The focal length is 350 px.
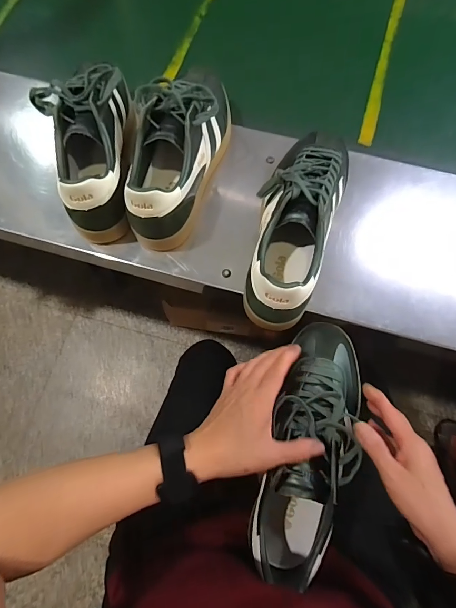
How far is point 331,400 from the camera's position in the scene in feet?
1.291

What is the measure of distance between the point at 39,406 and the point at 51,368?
0.124m

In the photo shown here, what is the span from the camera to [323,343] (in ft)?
1.430

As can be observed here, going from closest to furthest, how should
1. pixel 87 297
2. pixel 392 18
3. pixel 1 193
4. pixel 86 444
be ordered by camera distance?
pixel 392 18, pixel 1 193, pixel 86 444, pixel 87 297

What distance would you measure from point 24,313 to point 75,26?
0.879 m

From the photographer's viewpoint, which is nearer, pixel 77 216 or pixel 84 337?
pixel 77 216

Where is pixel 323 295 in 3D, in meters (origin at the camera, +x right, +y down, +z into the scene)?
(0.129, -0.012, 0.468)

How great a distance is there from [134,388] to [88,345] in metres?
0.215

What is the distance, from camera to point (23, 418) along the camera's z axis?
1.104 m

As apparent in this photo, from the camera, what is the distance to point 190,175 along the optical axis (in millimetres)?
432

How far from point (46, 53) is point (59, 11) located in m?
0.094

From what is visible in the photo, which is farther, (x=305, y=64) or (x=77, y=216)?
(x=305, y=64)

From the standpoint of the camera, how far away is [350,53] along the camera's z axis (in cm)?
64.0

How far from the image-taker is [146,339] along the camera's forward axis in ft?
3.848

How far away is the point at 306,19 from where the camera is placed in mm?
670

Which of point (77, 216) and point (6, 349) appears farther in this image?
point (6, 349)

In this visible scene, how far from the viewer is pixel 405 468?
0.328 m

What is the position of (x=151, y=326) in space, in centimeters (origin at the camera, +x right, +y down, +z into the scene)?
(-26.3, 7.7, 119.3)

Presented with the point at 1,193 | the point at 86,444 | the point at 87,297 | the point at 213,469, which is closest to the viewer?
the point at 213,469

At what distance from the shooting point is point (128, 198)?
0.394 m

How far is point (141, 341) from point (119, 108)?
31.80 inches

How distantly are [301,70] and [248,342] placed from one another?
2.543 ft

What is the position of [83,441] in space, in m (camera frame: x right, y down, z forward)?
(-0.455, 0.433, 1.097)
